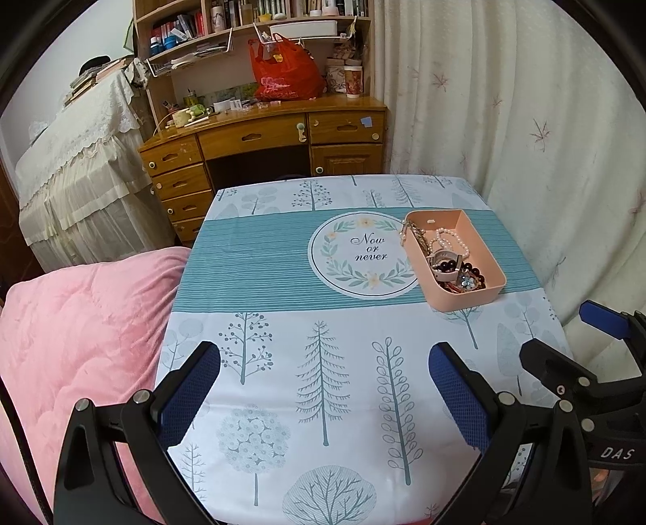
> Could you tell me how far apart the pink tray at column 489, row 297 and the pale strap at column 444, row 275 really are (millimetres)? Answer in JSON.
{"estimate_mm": 83}
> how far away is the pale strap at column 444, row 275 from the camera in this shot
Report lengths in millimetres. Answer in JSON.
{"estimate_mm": 330}
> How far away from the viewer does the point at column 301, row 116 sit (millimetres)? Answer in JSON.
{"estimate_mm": 882}
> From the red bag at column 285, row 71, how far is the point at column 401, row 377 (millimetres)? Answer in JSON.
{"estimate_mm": 1165}
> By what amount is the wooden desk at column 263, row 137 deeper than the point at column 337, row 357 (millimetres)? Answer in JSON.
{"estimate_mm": 642}
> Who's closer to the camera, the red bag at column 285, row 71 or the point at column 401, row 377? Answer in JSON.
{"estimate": "point at column 401, row 377"}
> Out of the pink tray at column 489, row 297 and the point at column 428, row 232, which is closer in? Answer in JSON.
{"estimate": "pink tray at column 489, row 297"}
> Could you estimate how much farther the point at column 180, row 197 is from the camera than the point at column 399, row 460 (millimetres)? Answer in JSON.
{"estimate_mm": 899}
